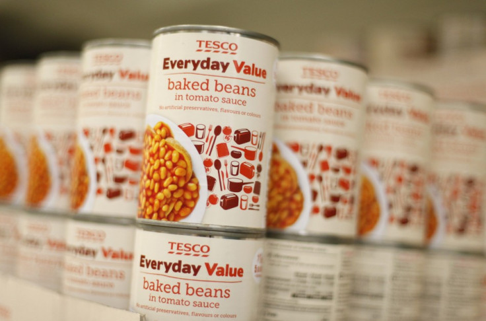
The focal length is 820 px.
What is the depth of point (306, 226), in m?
0.514
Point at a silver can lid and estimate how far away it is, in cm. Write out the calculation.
Pixel: (216, 31)
Edge pixels: (154, 31), (278, 43)
Apparent span = √((278 − 154)² + (43 − 31)²) = 125 px
Physical span ≈ 7.2 cm
Distance from the camera = focal length × physical span / apparent span = 820 × 7.2 / 125 = 47.2 cm
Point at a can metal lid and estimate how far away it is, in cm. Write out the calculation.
Pixel: (199, 230)
Edge pixels: (137, 224), (263, 236)
Apparent span = √((263 − 137)² + (236 − 224)²) = 127 px
Physical span ≈ 7.3 cm
Distance from the camera = focal length × physical span / apparent span = 820 × 7.3 / 127 = 47.1 cm
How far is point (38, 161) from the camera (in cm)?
60.1
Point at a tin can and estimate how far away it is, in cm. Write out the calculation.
Pixel: (207, 127)
Edge pixels: (199, 224), (215, 28)
Apparent span = √((215 − 199)² + (224 − 28)²) = 197 px
Physical span ≈ 11.3 cm
Distance from the camera = focal length × physical span / apparent span = 820 × 11.3 / 197 = 47.0 cm
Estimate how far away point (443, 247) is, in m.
0.624
